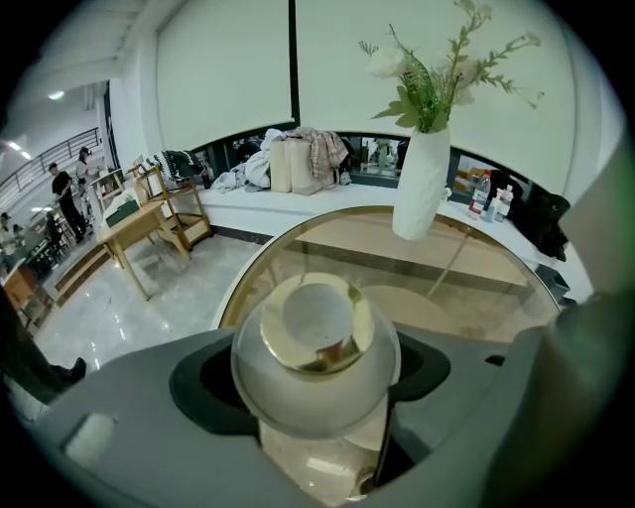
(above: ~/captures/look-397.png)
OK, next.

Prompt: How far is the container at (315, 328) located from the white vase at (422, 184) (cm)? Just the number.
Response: 24.0

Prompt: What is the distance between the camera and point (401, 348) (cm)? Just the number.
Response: 7.4

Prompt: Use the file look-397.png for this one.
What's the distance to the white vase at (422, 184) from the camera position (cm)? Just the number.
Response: 18.6

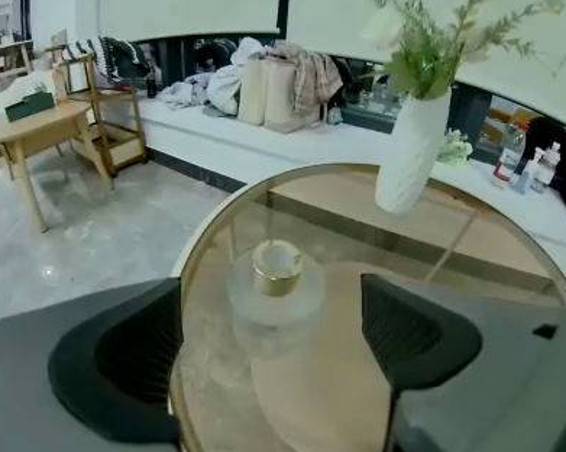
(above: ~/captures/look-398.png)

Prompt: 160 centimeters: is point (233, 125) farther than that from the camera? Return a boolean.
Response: False

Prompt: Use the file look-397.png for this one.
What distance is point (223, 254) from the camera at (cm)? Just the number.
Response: 100.8

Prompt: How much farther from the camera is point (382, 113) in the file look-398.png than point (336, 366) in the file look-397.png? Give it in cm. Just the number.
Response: 82.1

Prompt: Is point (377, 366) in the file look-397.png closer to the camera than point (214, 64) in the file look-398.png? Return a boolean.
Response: True

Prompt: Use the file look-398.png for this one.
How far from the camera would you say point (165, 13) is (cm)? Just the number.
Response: 79.3

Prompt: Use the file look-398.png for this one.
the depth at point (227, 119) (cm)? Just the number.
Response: 83.5

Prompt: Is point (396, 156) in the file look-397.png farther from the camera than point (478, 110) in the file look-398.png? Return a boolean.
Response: True

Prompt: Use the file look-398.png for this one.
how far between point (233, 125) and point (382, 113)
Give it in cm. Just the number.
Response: 69.8

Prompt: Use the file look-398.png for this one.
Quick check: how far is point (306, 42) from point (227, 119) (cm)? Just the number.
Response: 47.0

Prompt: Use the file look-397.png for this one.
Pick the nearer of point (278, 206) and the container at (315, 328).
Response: container at (315, 328)

